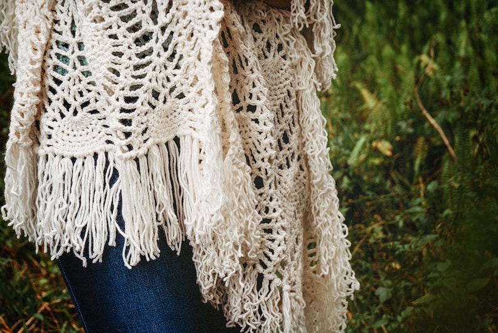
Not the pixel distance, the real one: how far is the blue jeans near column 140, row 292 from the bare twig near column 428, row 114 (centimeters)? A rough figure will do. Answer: Around 95 cm.
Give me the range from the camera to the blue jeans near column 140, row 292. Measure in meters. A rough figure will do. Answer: Depth: 0.68 m.
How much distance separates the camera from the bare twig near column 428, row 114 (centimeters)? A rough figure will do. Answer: Depth: 143 cm.
